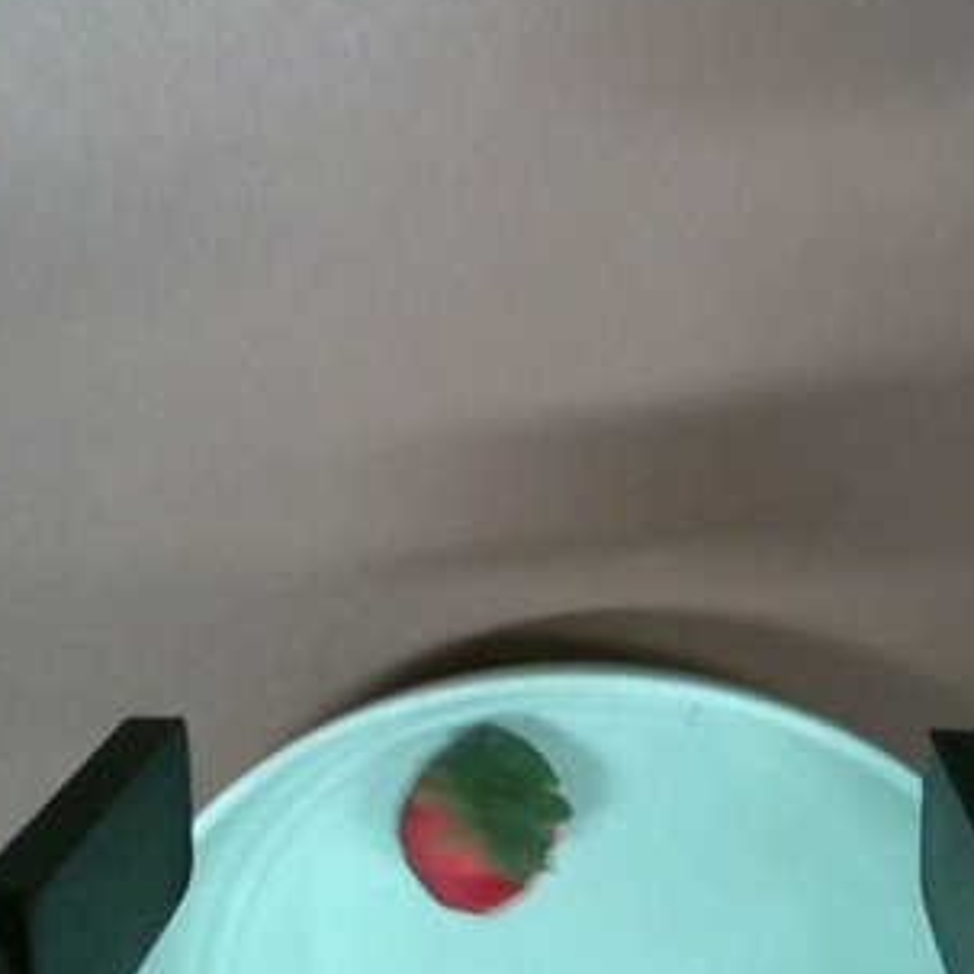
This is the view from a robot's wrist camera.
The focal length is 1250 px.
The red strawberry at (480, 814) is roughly 1.2 in across.
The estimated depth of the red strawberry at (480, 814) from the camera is 9.1 in.
